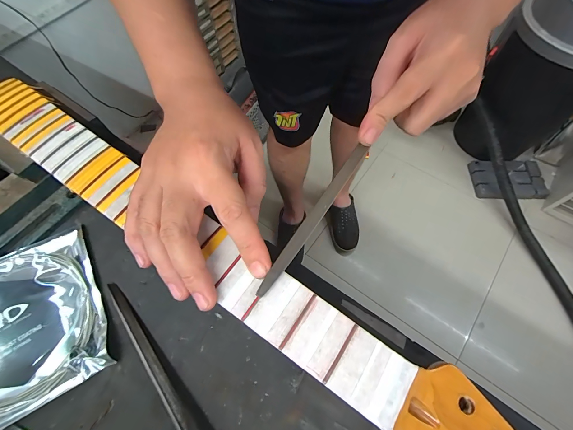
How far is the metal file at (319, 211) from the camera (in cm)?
21.8
